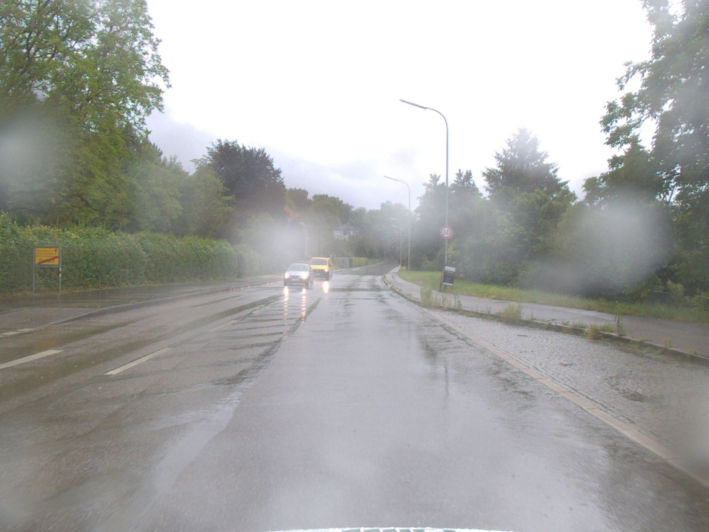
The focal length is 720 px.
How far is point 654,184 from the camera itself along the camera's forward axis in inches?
817

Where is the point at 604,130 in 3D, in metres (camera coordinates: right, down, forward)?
(8.06, -4.15, 23.12)

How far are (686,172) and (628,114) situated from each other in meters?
5.28

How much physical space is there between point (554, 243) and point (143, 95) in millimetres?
22953

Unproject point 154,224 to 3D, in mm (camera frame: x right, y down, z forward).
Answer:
(-11536, -2285, 41685)

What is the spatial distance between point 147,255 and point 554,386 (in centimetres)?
3057

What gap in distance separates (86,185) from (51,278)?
1064 centimetres

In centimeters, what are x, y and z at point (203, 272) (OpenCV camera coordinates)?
(-931, 39, 4441)

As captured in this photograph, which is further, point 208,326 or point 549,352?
point 208,326

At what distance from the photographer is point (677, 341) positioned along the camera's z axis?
13434 mm

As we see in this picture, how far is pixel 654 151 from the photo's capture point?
20.9 meters

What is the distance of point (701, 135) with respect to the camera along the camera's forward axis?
19.6 meters

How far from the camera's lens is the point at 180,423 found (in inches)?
258

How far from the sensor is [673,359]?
12023mm

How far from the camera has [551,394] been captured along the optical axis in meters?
8.24

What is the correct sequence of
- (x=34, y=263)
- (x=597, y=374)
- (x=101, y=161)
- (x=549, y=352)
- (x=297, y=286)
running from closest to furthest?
(x=597, y=374), (x=549, y=352), (x=34, y=263), (x=101, y=161), (x=297, y=286)

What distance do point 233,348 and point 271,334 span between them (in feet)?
7.08

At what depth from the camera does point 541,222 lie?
34.3 meters

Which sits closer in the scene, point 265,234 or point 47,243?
point 47,243

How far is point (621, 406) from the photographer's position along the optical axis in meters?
7.75

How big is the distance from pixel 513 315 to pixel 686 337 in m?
6.08

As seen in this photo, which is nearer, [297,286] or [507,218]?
[507,218]

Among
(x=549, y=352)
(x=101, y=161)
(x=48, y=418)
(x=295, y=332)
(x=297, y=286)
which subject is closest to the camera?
(x=48, y=418)
